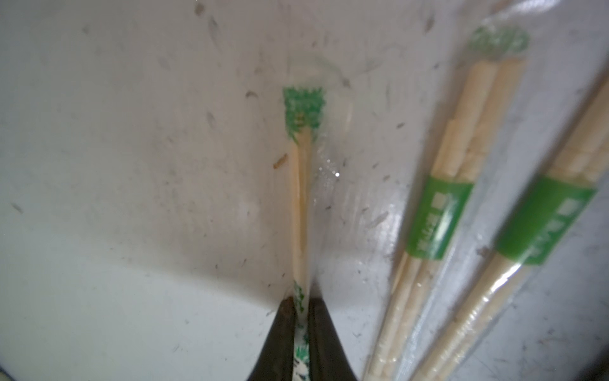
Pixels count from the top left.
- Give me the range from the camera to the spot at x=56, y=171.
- 75 mm
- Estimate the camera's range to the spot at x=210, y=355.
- 117 mm
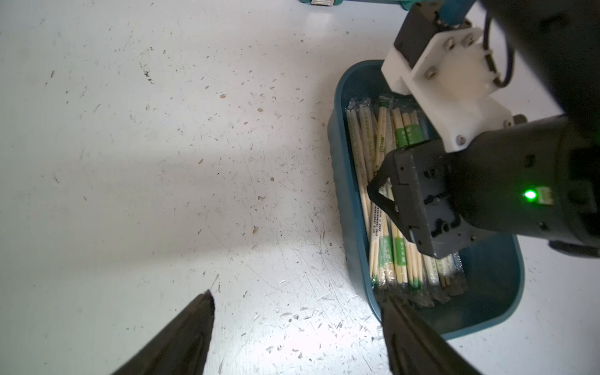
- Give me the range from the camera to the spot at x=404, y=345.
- 78 mm
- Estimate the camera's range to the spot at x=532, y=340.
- 255 mm
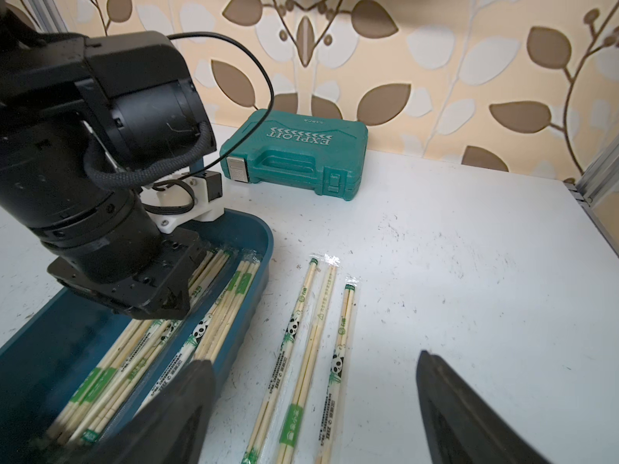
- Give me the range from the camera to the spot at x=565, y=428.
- 234 mm
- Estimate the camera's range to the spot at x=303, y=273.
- 341 mm
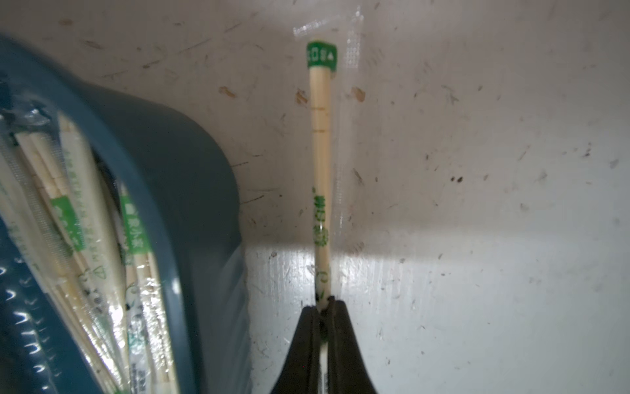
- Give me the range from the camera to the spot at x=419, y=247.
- 117 mm
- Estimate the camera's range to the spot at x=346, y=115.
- 102 mm
